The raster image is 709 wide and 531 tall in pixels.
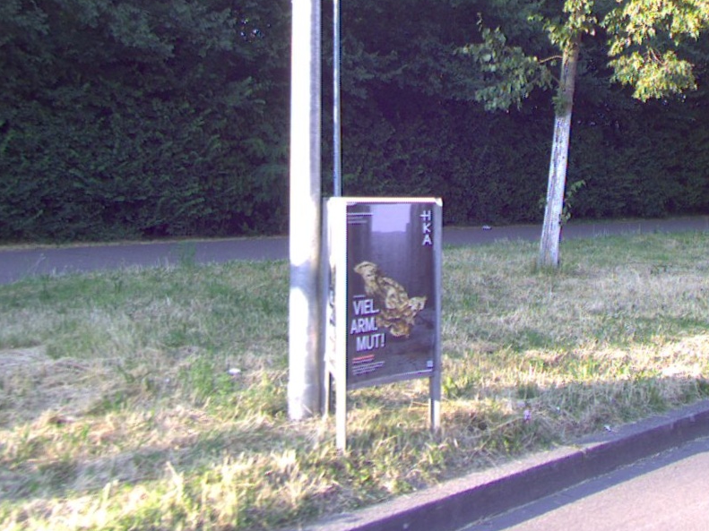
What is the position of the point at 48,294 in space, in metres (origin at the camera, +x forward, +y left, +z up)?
(8.94, 3.03, -0.26)

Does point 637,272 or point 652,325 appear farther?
point 637,272

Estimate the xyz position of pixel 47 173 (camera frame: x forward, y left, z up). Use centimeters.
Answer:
(1611, 553, 161)

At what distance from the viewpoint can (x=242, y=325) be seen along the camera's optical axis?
23.6 feet

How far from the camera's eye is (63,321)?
24.3 feet

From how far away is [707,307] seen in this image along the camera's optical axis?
29.6 ft

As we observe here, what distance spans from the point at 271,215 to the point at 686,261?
9.01 meters

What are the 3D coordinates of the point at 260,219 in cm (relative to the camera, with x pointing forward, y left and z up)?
(1914, 201, 95)

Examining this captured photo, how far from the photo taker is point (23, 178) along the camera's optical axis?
1585 centimetres

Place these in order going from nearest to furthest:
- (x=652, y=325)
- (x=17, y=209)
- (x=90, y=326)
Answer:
(x=90, y=326) < (x=652, y=325) < (x=17, y=209)

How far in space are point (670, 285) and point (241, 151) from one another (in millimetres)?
10059

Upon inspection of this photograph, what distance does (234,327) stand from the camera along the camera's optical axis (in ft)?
23.1

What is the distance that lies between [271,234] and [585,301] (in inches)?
416

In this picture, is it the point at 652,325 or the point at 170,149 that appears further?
the point at 170,149

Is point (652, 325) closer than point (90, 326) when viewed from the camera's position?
No

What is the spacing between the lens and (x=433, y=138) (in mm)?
21865

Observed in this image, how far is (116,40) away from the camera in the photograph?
1615 cm

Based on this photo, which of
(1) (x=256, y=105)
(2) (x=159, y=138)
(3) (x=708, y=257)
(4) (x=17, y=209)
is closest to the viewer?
(3) (x=708, y=257)

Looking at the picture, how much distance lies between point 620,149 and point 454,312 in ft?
66.2

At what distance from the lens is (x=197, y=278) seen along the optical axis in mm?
10067

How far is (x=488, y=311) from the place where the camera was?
27.7 feet

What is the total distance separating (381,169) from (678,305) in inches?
478

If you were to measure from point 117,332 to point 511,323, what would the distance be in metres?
3.24
